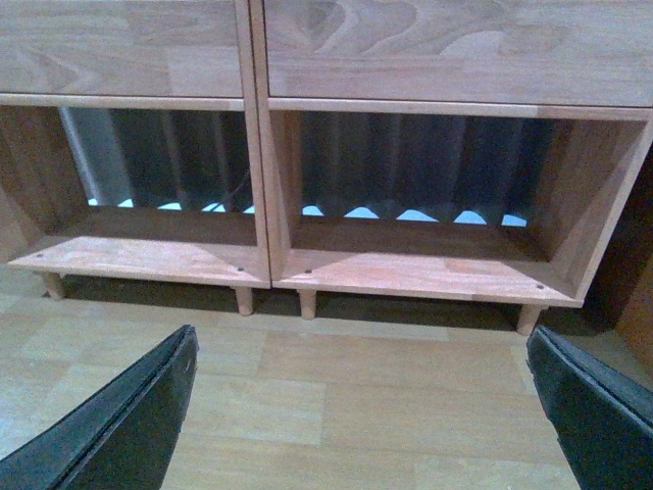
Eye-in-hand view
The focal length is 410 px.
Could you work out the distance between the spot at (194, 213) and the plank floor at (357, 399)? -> 0.65 m
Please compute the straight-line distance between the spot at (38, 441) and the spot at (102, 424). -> 0.01 m
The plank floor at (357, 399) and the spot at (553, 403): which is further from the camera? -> The plank floor at (357, 399)
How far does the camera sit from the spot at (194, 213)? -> 1.08 m
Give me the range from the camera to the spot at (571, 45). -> 0.55 m
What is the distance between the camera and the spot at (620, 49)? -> 0.54 m
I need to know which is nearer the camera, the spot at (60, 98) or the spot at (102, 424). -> The spot at (102, 424)
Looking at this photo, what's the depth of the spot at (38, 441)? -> 0.06 m
